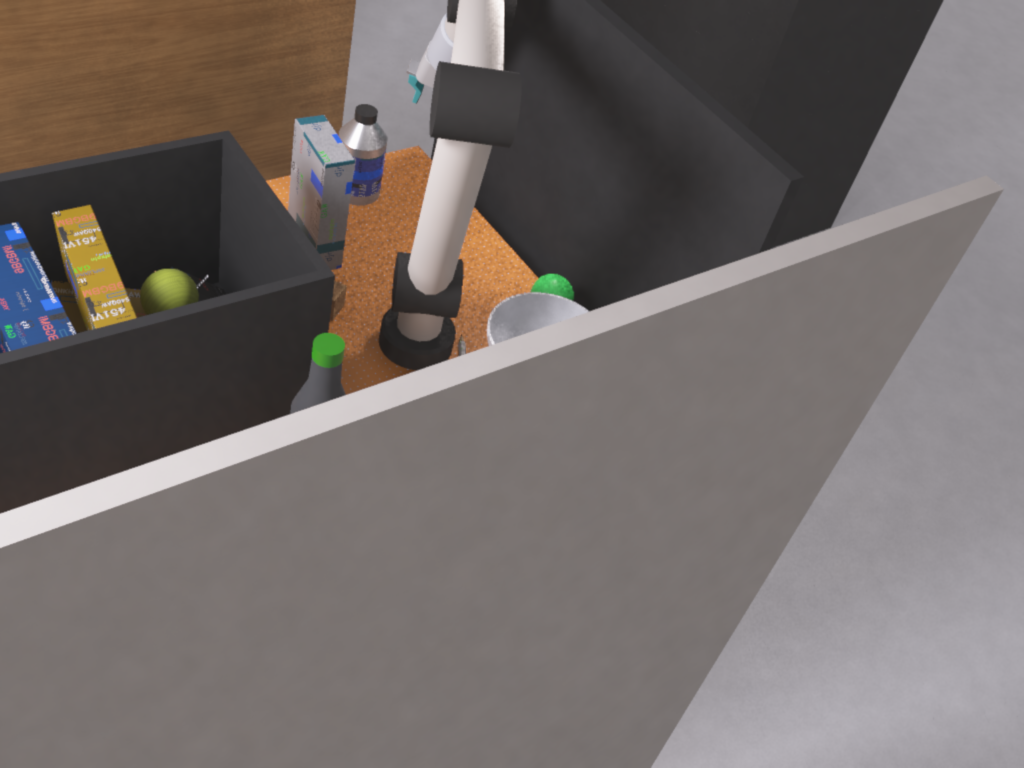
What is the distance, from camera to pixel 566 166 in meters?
1.553

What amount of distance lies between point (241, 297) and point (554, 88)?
55.9 centimetres

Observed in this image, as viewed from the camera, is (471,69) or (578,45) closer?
(471,69)

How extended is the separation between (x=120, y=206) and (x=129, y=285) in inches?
4.75

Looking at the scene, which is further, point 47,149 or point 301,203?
point 47,149

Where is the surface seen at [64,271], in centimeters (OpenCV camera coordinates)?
(-50.3, -12.6, 134.3)

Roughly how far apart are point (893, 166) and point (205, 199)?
2691mm

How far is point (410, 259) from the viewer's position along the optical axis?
1.358 metres

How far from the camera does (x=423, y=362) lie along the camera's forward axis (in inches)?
56.80

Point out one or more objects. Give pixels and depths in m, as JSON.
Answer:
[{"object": "box", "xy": [91, 269], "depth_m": 1.201}]

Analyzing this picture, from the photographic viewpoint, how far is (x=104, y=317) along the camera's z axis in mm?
1160

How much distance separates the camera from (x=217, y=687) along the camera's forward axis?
82.8 centimetres

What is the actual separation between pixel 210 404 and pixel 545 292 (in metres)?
0.475

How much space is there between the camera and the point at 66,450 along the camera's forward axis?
3.866 feet

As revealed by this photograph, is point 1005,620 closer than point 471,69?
No

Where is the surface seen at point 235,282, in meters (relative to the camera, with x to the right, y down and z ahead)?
(-0.333, -0.122, 1.438)

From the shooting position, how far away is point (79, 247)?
121.9cm

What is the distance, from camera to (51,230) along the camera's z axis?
4.246 ft
